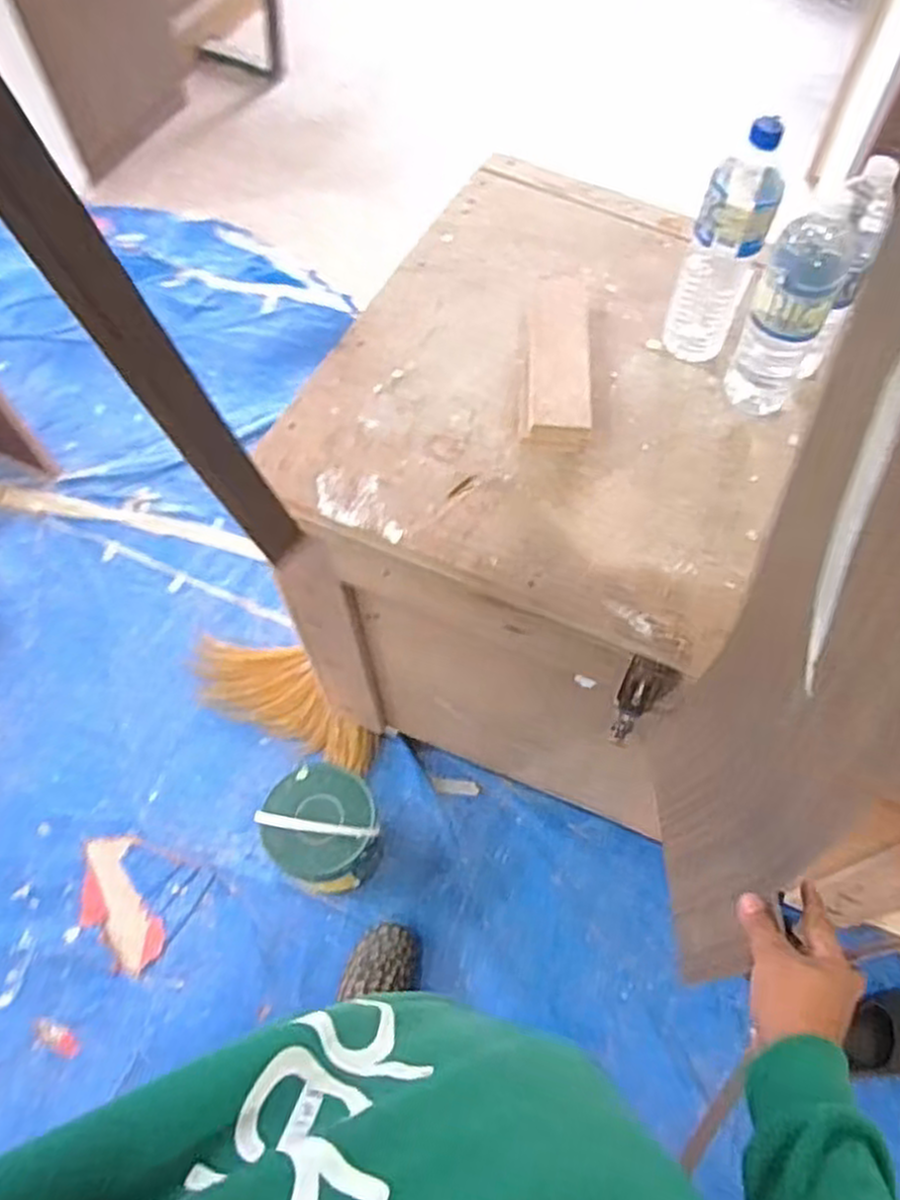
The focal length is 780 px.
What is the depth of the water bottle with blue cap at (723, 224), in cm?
87.3
